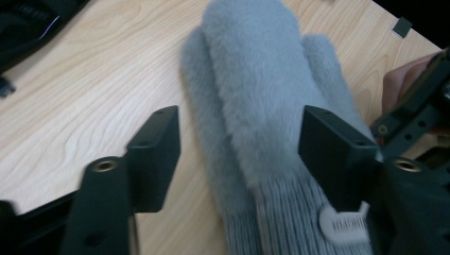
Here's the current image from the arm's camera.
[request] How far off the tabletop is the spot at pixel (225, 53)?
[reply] 3.8 centimetres.
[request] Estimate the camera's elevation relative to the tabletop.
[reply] 16.9 centimetres.
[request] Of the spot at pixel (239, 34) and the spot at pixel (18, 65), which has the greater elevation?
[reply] The spot at pixel (239, 34).
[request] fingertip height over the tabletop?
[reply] 7.9 centimetres.
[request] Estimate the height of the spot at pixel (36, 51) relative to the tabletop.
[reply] 0.0 centimetres.
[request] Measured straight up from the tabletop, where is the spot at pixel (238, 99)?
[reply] 3.6 centimetres.
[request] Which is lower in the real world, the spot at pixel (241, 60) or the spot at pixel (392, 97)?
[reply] The spot at pixel (241, 60).
